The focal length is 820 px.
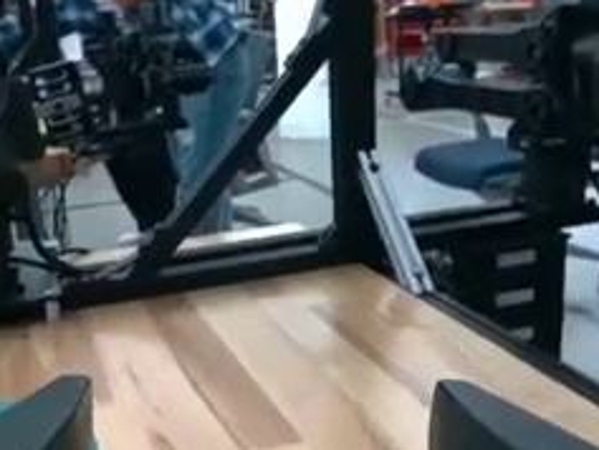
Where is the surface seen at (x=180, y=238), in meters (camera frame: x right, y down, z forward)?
(-0.114, 0.013, 0.771)

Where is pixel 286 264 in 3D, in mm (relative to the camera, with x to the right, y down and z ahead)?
(-15, 40, 824)

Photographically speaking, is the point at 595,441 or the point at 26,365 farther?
the point at 26,365

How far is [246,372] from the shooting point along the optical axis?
1.967 ft

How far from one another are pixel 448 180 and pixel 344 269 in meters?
2.466

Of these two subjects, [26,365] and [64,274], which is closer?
[26,365]

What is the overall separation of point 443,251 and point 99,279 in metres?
0.360

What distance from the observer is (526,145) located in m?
0.938

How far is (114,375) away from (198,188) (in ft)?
0.750

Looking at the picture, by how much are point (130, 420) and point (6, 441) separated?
0.474 m

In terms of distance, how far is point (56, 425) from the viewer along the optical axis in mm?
84

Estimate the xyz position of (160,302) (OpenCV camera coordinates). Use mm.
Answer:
(-132, 72, 757)

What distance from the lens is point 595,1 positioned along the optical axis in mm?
845

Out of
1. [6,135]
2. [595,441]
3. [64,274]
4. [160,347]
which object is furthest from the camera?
[64,274]

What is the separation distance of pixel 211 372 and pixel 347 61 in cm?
34.5

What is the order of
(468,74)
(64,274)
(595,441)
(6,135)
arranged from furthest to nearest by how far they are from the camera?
1. (468,74)
2. (64,274)
3. (6,135)
4. (595,441)

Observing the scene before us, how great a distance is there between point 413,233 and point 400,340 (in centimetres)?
23.7

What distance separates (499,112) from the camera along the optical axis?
997mm

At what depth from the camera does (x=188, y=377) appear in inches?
23.52

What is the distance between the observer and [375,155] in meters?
0.821

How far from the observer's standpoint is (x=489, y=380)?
1.883ft

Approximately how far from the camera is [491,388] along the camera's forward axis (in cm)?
56.5
